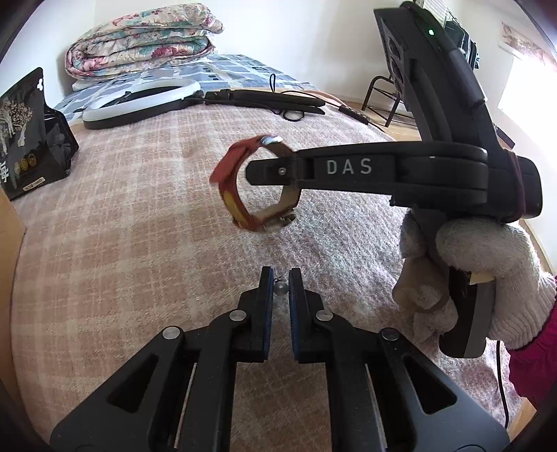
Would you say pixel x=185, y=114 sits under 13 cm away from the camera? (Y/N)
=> N
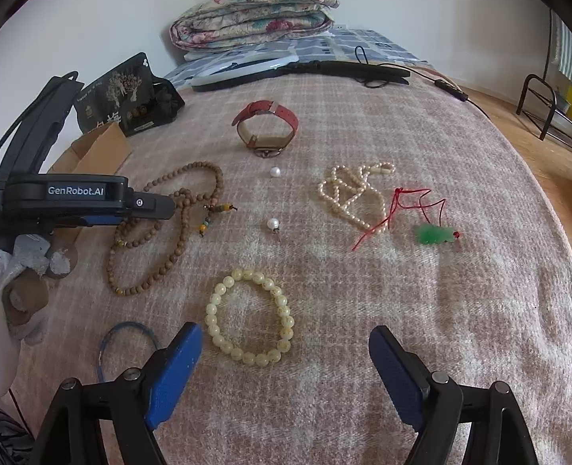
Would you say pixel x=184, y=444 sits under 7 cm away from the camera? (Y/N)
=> N
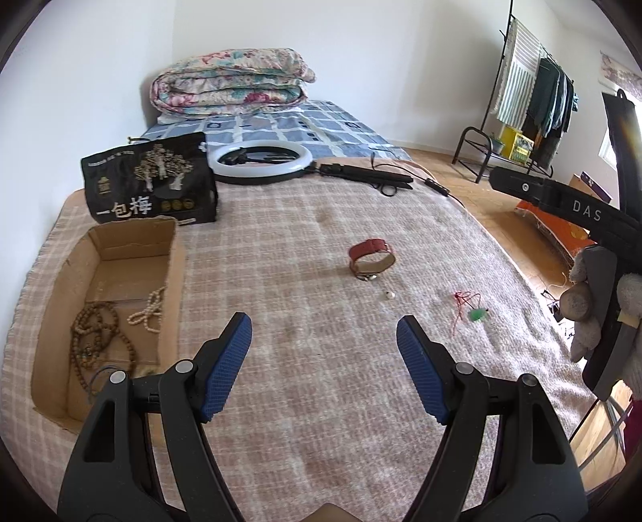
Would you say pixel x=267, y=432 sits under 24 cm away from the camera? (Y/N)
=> Y
